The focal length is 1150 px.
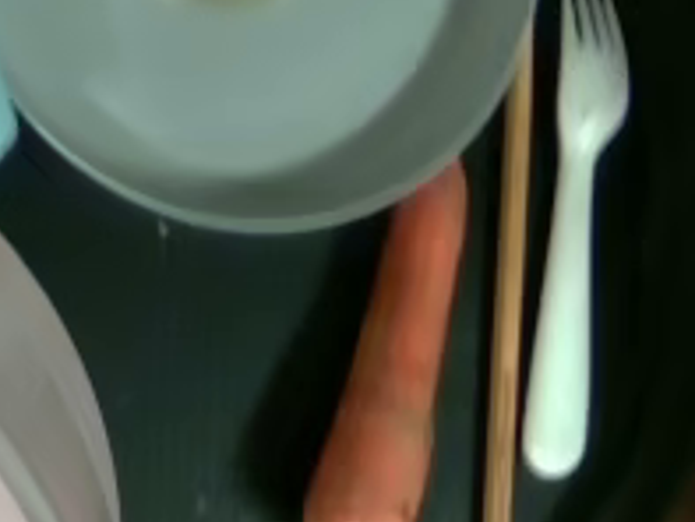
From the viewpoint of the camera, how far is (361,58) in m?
0.36

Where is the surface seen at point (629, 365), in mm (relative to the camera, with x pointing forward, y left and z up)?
(400, -90, -34)

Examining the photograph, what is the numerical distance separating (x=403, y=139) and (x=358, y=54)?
3.0 cm

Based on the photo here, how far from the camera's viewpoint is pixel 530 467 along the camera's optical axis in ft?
1.25

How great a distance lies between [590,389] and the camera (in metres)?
0.39

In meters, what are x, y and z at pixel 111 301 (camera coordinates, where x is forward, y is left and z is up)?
(0.325, 0.069, -0.012)

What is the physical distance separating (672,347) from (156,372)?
17.5cm

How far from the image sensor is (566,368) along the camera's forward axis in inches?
15.09

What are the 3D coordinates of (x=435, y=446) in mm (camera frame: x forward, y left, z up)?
(369, -26, -58)

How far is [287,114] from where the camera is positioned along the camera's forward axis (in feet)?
1.15

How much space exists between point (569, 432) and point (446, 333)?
61 mm

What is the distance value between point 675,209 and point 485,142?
0.234 ft

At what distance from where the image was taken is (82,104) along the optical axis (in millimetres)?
320

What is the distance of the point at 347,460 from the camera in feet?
1.09

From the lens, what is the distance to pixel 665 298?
405 mm

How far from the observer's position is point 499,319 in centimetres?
37.8

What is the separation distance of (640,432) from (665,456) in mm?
11
